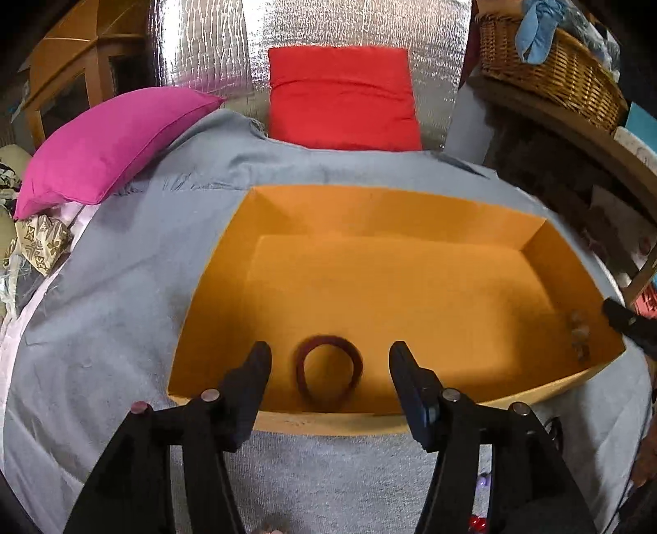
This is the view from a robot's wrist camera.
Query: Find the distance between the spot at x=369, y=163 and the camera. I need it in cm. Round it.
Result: About 42 cm.
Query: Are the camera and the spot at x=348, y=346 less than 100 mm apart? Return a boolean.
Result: False
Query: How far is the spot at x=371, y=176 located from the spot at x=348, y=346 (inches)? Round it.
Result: About 12 in.
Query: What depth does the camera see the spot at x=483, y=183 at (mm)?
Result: About 426 mm.
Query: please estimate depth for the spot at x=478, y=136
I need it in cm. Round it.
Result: About 73 cm.
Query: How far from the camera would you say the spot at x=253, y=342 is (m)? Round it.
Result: About 0.18 m.
